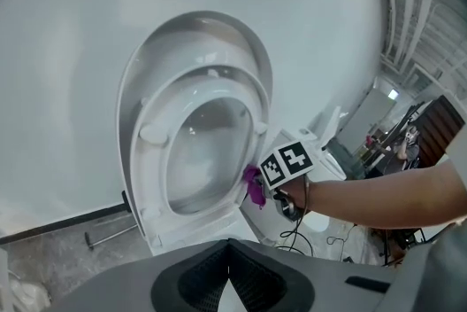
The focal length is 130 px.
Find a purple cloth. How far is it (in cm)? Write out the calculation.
Location: (251, 172)
Endpoints: (249, 164), (257, 204)
Apparent size = √((257 − 249)² + (204 − 164)²) = 41 px
Real size ≈ 12.0 cm
Depth = focal length × real size ÷ apparent size = 130 × 12.0 ÷ 41 = 38.0 cm
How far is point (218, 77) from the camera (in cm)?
20.4
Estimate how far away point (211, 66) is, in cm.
17.9
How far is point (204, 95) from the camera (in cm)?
20.1
